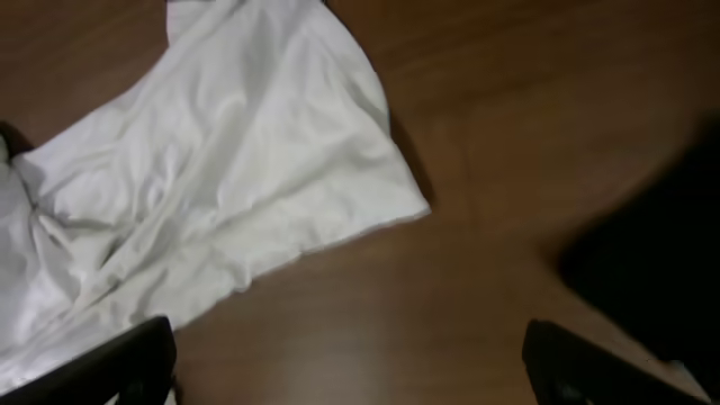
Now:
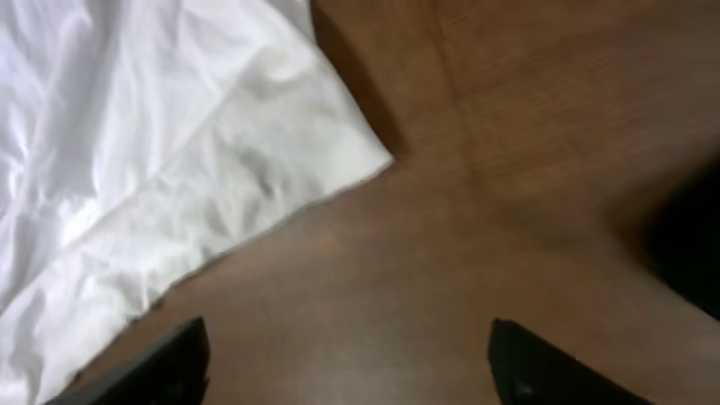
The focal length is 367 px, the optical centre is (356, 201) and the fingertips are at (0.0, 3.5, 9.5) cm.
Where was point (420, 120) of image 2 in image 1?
[447, 189]
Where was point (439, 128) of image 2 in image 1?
[457, 194]
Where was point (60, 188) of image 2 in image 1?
[198, 201]
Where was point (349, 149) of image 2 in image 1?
[404, 200]
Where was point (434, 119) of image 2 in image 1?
[455, 189]
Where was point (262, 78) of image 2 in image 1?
[358, 154]
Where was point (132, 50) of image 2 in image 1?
[263, 119]
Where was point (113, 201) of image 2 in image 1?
[232, 212]
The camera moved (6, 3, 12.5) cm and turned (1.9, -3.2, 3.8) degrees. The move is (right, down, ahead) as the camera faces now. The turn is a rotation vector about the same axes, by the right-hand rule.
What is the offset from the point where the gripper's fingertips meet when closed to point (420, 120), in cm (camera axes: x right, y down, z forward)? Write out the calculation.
Same point in image 1: (447, 189)
Lens distortion: small
With the camera's turn undone = (447, 189) rotated by (-1.9, 3.2, -3.8) degrees = (468, 194)
Parallax in y = 194 - 120 = 74 px
Pixels from centre = 194 - 201 = -7 px
Depth = (focal length * move down - pixels from centre * move ahead) / parallax = (367 * 3 - (-7) * 12.5) / 74 = (1101 - (-87.5)) / 74 = 1188.5 / 74 = 16.1 cm
Right of the camera = (x - centre x) * depth / focal length = (420 - 356) * 16.1 / 367 = 2.8 cm
Down from the camera = (y - centre y) * depth / focal length = (120 - 201) * 16.1 / 367 = -3.6 cm
Offset = (right, down, depth) - fingertips = (2.8, -3.6, 16.1) - (0.0, 3.5, 9.5) = (2.8, -7.1, 6.6) cm
Between the fingers? no
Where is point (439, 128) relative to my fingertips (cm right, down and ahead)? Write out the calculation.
Same point in image 1: (457, 194)
Lens distortion: small
With the camera's turn undone = (457, 194) rotated by (-1.9, 3.2, -3.8) degrees = (479, 199)
Parallax in y = 199 - 128 = 71 px
Pixels from centre = 199 - 201 = -2 px
Depth = (focal length * move down - pixels from centre * move ahead) / parallax = (367 * 3 - (-2) * 12.5) / 71 = (1101 - (-25)) / 71 = 1126 / 71 = 15.9 cm
Right of the camera = (x - centre x) * depth / focal length = (439 - 356) * 15.9 / 367 = 3.6 cm
Down from the camera = (y - centre y) * depth / focal length = (128 - 201) * 15.9 / 367 = -3.2 cm
Offset = (right, down, depth) - fingertips = (3.6, -3.2, 15.9) - (0.0, 3.5, 9.5) = (3.6, -6.7, 6.4) cm
Between the fingers? no
